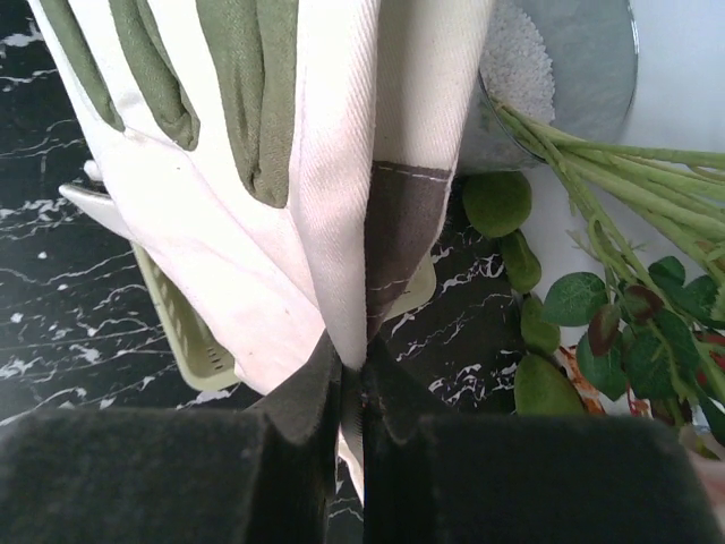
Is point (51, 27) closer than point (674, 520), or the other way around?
point (674, 520)

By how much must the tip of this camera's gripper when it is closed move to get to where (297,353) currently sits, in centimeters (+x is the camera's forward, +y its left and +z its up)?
(1.9, 2.2, -0.9)

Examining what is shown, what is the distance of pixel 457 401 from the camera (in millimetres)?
502

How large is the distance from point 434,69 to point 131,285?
33.6cm

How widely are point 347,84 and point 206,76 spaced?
0.044m

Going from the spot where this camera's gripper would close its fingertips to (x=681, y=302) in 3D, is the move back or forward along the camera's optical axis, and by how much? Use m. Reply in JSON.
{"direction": "forward", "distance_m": 0.085}

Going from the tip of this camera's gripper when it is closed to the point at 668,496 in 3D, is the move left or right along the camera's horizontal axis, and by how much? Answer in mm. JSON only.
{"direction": "right", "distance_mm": 23}

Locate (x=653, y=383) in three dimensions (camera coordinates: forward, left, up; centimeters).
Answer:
(22.6, -14.9, -5.5)

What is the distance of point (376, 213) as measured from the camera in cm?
10.0

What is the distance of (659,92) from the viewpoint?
0.342m

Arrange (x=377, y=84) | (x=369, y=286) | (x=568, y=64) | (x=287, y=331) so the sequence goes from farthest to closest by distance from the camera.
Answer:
(x=568, y=64) > (x=287, y=331) > (x=369, y=286) > (x=377, y=84)

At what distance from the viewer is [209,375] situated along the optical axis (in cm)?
30.3

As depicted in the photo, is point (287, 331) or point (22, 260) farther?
point (22, 260)

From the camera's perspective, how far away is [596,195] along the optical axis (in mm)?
285

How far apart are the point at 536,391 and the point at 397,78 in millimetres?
491

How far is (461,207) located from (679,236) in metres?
0.255

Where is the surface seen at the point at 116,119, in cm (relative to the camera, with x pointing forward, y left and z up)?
(13.1, 7.4, 4.7)

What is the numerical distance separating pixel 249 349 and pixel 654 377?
0.201 m

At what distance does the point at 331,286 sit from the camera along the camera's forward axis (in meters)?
0.097

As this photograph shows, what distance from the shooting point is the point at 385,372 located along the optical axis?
10.0 centimetres

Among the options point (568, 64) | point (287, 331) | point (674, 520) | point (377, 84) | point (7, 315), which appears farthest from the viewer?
point (568, 64)

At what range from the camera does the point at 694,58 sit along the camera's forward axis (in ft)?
1.038

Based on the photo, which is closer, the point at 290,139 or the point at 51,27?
the point at 290,139

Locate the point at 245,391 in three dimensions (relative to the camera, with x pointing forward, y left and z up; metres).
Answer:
(0.398, 0.106, -0.103)

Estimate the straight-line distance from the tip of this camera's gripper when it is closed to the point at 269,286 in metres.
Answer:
0.034

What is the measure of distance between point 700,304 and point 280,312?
221 millimetres

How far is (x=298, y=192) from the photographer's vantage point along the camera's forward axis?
89mm
